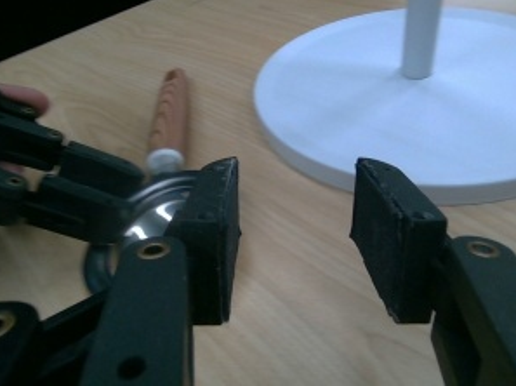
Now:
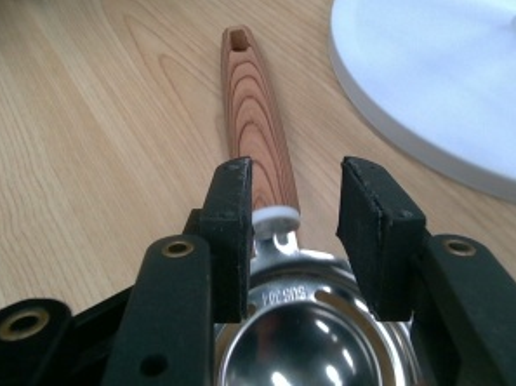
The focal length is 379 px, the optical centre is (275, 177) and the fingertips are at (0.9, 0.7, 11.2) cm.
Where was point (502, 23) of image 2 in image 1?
[387, 75]
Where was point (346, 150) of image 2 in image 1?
[278, 190]
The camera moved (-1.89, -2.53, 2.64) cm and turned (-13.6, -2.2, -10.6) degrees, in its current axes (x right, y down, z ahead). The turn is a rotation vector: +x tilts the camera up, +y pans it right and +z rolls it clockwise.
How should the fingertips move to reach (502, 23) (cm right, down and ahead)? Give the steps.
In image 1: (387, 75)
Lens distortion: small
Without the rotation = (387, 75) rotated by (13.6, 2.2, 10.6) degrees = (442, -4)
Parallax in x = 442 − 502 = -60 px
Pixels from centre = 442 − 275 = 167 px
Depth = (focal length × move right − pixels from centre × move ahead) / parallax = (379 × (-1.89) − 167 × 2.64) / (-60) = (-716.31 − 440.88) / (-60) = -1157.19 / (-60) = 19.3 cm
Right of the camera ≈ 11.7 cm
Down from the camera ≈ -7.9 cm
Offset = (right, down, depth) − fingertips = (11.7, -7.9, 19.3) − (0.9, 0.7, 11.2) = (10.8, -8.6, 8.1) cm
If I closed now, would that point be between the fingertips? no
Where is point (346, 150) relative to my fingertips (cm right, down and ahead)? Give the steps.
In image 1: (278, 190)
Lens distortion: small
Without the rotation = (278, 190) rotated by (13.6, 2.2, 10.6) degrees = (299, 101)
Parallax in y = 101 − 150 = -49 px
Pixels from centre = 101 − 177 = -76 px
Depth = (focal length × move down − pixels from centre × move ahead) / parallax = (379 × (-2.53) − (-76) × 2.64) / (-49) = (-958.87 − (-200.64)) / (-49) = -758.23 / (-49) = 15.5 cm
Right of the camera = (x − centre x) × depth / focal length = (346 − 275) × 15.5 / 379 = 2.9 cm
Down from the camera = (y − centre y) × depth / focal length = (150 − 177) × 15.5 / 379 = -1.1 cm
Offset = (right, down, depth) − fingertips = (2.9, -1.1, 15.5) − (0.9, 0.7, 11.2) = (2.0, -1.8, 4.3) cm
If I closed now, would that point be between the fingertips? no
